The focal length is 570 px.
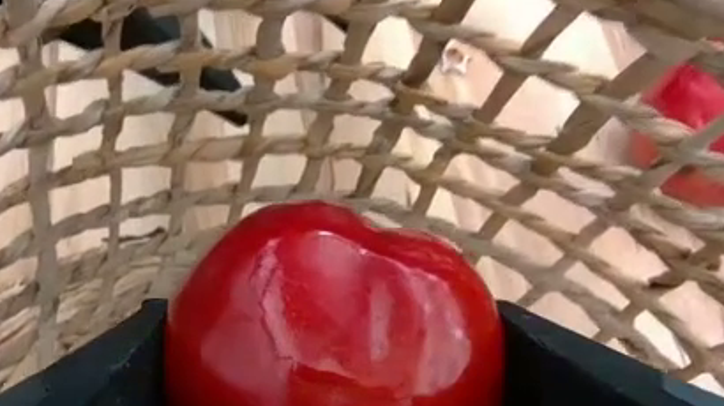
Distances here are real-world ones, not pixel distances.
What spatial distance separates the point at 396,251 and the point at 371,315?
0.044 ft

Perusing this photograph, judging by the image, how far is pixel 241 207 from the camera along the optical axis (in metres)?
0.220

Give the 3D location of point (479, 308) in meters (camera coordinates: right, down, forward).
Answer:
(0.019, 0.017, 0.096)

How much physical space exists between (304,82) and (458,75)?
0.177 m

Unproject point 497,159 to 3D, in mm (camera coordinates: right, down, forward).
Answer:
(42, -14, 193)

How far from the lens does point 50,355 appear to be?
213 millimetres

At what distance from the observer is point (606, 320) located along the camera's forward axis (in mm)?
207

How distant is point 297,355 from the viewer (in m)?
0.081

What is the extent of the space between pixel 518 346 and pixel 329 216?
0.037m

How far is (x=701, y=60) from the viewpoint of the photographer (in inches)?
5.36

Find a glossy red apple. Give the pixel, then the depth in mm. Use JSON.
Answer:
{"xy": [329, 366], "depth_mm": 81}

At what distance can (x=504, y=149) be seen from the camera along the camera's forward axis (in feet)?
0.645

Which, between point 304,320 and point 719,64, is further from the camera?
point 719,64

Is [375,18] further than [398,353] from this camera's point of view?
Yes

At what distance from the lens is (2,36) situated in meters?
0.121

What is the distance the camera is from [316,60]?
0.168 metres

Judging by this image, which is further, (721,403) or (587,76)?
(587,76)

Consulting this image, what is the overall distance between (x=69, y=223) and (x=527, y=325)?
15.8 centimetres
